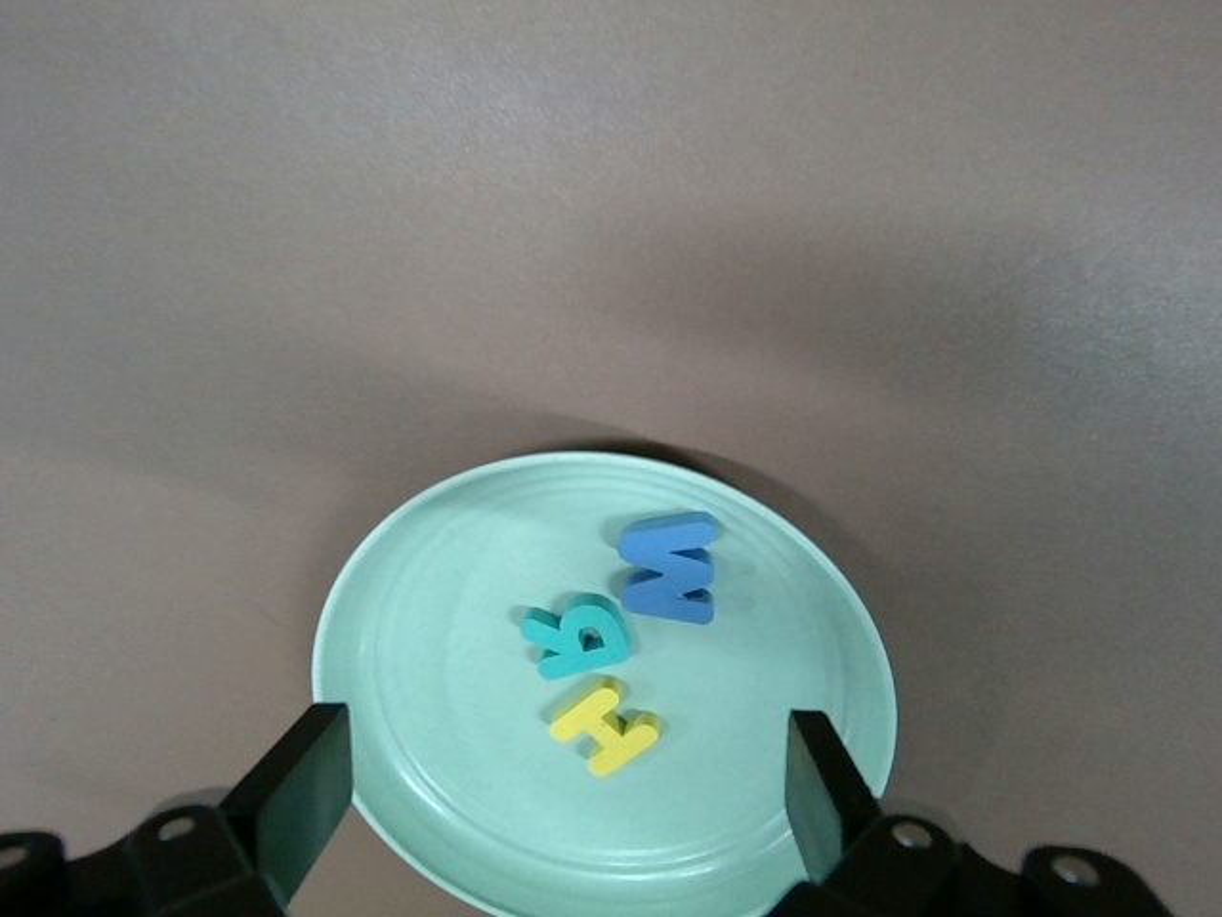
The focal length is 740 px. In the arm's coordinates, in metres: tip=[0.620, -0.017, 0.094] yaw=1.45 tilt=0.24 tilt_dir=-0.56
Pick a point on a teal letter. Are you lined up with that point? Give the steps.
Teal letter: at (575, 639)
Spot straight below the gripper: (615, 562)
Gap right in the image ~ -0.014 m
Gap up in the image ~ -0.027 m
Image right, in the arm's axes = (cos(yaw), sin(yaw)) = (cos(1.45), sin(1.45)) = (0.121, 0.993)
Image up, in the arm's axes = (-sin(yaw), cos(yaw)) = (-0.993, 0.121)
Move = gap right * image right + gap up * image up = -0.014 * (0.121, 0.993) + (-0.027) * (-0.993, 0.121) = (0.025, -0.017) m
Goal = tip + move = (0.620, -0.017) + (0.025, -0.017) = (0.645, -0.034) m
Length of the move = sqrt(0.025**2 + (-0.017)**2) = 0.030 m
Lined up (within 0.02 m)? 0.030 >= 0.02, so no
